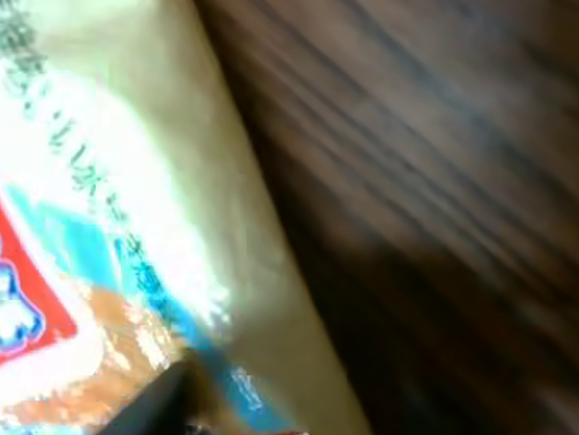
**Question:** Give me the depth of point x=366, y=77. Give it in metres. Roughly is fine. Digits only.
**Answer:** 0.10

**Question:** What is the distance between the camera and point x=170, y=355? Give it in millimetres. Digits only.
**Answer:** 99

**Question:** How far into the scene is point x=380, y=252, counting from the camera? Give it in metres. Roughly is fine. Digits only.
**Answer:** 0.11

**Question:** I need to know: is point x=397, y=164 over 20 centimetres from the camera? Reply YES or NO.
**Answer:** NO

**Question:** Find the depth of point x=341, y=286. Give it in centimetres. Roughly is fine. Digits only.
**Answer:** 11

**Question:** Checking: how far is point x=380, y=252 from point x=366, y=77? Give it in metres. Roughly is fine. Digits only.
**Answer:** 0.04

